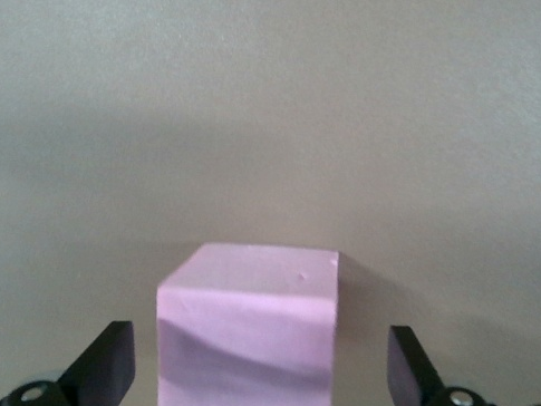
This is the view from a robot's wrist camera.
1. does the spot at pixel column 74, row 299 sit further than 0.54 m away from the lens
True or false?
false
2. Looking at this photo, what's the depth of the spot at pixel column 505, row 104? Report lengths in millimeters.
176 mm, roughly.
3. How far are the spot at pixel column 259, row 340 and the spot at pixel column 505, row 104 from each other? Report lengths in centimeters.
It comes to 13.8 cm.
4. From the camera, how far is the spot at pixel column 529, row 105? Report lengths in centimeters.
I'd say 17.4 cm.
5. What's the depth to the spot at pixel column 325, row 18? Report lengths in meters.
Close to 0.182 m.
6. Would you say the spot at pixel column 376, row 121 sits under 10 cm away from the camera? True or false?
false
